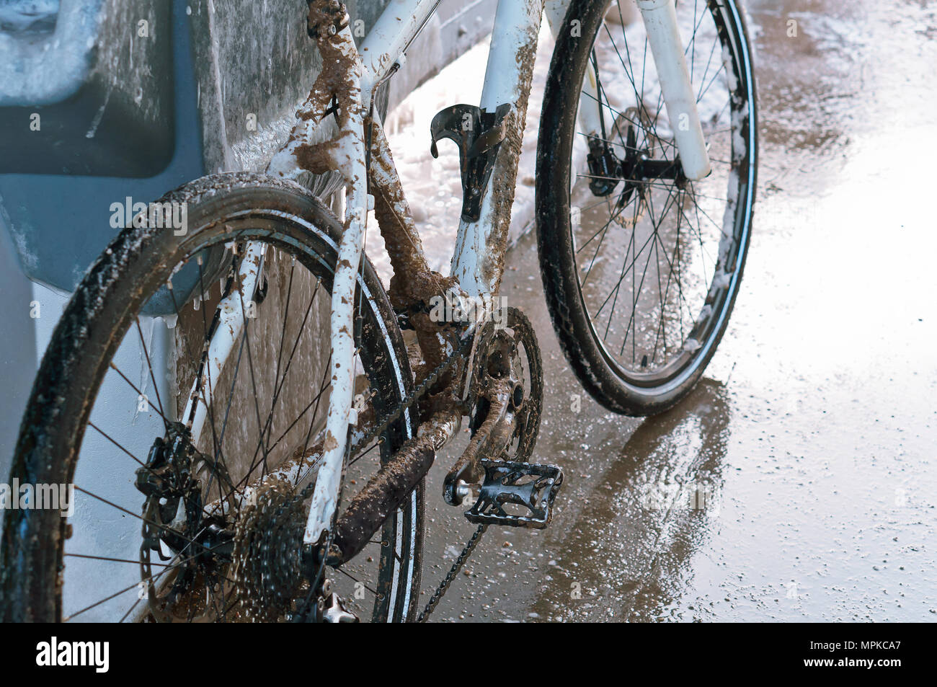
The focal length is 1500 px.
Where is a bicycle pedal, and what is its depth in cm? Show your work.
Location: (516, 494)
Endpoints: (465, 511), (562, 483)
Size in the image = √((562 - 465)² + (511 - 483)²) = 101 px
Physical size ≈ 10.9 cm
Depth = focal length · physical size / size in the image = 1500 · 10.9 / 101 = 161.9 cm
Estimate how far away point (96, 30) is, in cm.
124.4
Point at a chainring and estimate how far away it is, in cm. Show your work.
Location: (515, 365)
Endpoints: (508, 308), (517, 461)
Size in the image = √((517 - 508)² + (461 - 308)²) = 153 px
Physical size ≈ 17.8 cm
Depth = focal length · physical size / size in the image = 1500 · 17.8 / 153 = 174.5 cm
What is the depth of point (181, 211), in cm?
122.2
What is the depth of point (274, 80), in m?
1.523
